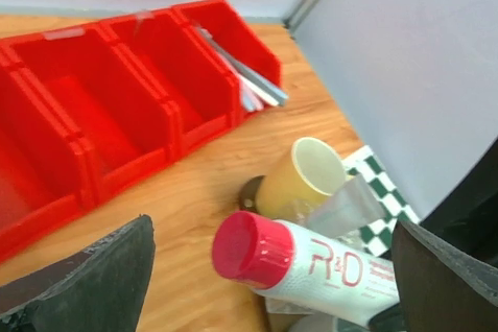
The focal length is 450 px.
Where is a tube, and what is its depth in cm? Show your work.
Pixel: (297, 265)
Edges: (295, 303), (317, 233)
Span in pixels = sqrt((317 - 295)^2 + (303 - 233)^2) = 73 px
Real span: about 3.0 cm
Distance from the camera = focal length * real span / span in pixels = 450 * 3.0 / 73 = 18.5 cm
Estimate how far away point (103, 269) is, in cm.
10.3
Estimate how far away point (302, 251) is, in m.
0.18
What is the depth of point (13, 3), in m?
0.57
